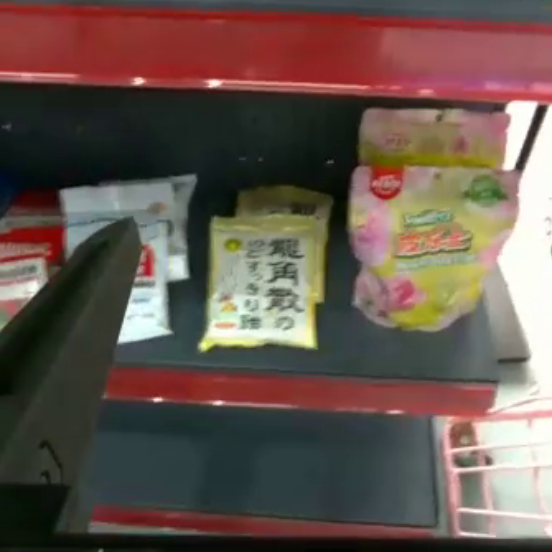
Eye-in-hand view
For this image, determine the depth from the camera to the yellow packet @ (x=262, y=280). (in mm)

The camera is 649 millimeters from the yellow packet @ (x=262, y=280).

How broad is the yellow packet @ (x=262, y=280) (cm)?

12 centimeters

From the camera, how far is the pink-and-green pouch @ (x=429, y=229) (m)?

0.55 meters from the camera.

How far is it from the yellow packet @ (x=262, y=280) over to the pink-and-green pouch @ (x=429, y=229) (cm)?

I'd say 21 centimeters.

